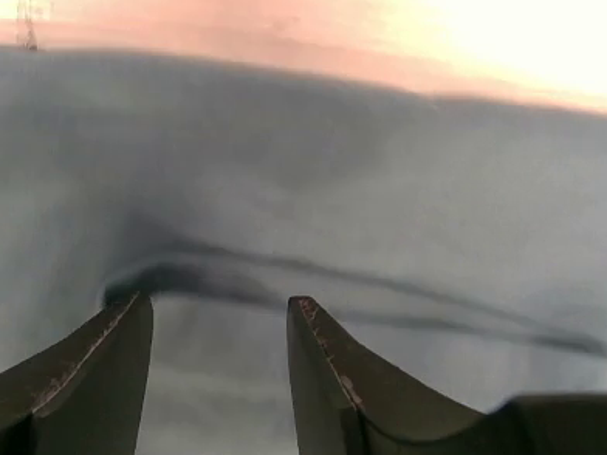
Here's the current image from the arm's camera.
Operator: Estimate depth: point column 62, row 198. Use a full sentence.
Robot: Point column 62, row 198 has a depth from the camera of 16.5 centimeters.
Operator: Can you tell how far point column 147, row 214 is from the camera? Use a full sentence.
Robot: In this image, the depth of point column 147, row 214 is roughly 17.1 centimeters.
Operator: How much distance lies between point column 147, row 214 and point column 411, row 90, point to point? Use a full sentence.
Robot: The vector from point column 147, row 214 to point column 411, row 90 has a length of 8.0 centimeters.
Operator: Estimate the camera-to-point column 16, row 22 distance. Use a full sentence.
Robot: The camera sees point column 16, row 22 at a depth of 13.1 centimeters.
